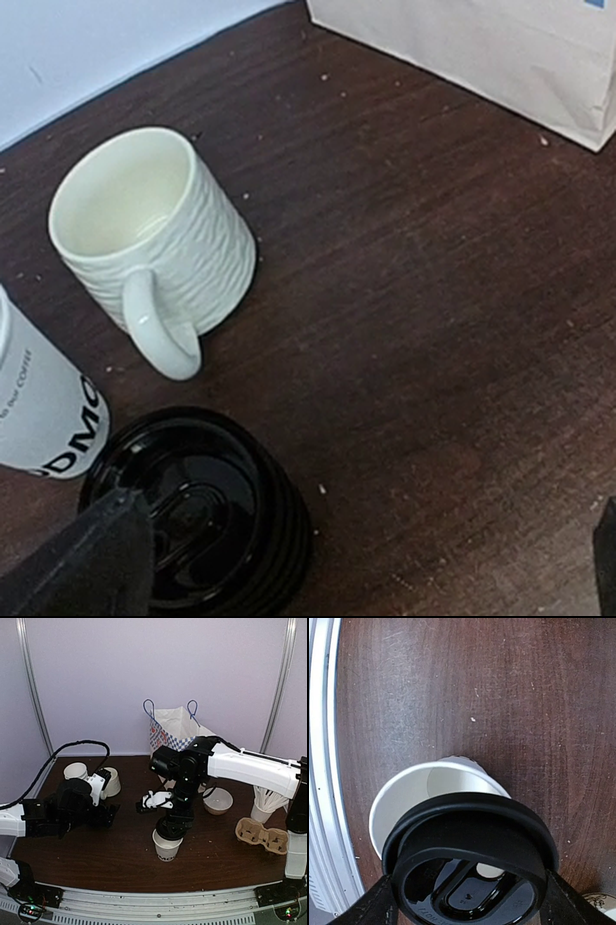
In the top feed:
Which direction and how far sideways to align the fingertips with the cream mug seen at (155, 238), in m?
That's 0.106 m left.
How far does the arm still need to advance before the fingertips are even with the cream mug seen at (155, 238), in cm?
Roughly 17.7 cm.
